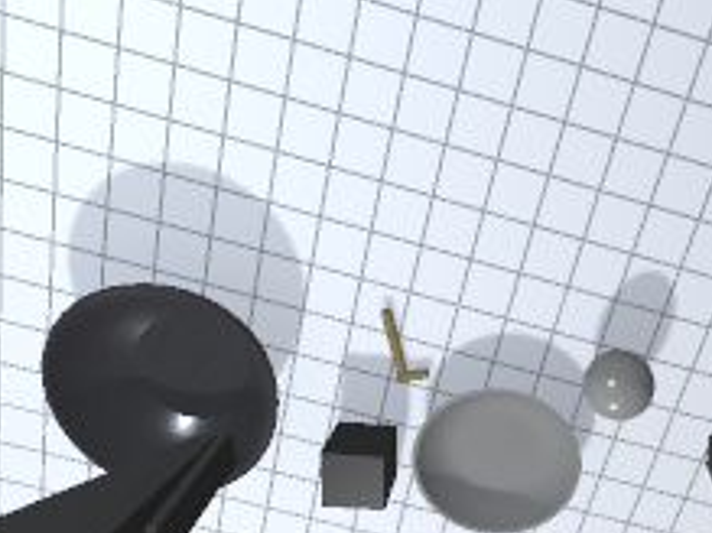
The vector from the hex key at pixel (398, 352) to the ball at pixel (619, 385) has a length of 13 cm.
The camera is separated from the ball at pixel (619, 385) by 32 cm.
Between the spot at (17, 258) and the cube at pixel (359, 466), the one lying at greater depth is the spot at (17, 258).
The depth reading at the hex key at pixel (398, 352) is 38 cm.
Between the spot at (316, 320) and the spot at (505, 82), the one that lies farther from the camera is the spot at (316, 320).
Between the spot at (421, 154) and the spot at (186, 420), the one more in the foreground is the spot at (421, 154).
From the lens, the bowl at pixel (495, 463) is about 39 cm away.
